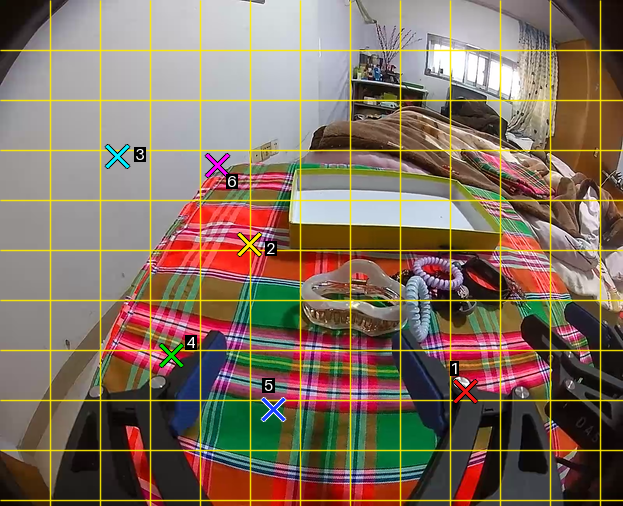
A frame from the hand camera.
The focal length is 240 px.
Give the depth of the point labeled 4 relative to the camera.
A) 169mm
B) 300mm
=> A) 169mm
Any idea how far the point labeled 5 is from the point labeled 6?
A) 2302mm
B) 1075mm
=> B) 1075mm
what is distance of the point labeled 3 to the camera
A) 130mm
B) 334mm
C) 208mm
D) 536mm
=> D) 536mm
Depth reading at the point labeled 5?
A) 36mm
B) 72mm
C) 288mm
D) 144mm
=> D) 144mm
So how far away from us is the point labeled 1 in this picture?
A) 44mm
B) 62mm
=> B) 62mm
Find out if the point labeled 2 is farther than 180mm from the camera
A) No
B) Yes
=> B) Yes
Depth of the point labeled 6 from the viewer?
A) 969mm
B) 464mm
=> A) 969mm
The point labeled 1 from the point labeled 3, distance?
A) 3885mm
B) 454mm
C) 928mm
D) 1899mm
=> C) 928mm
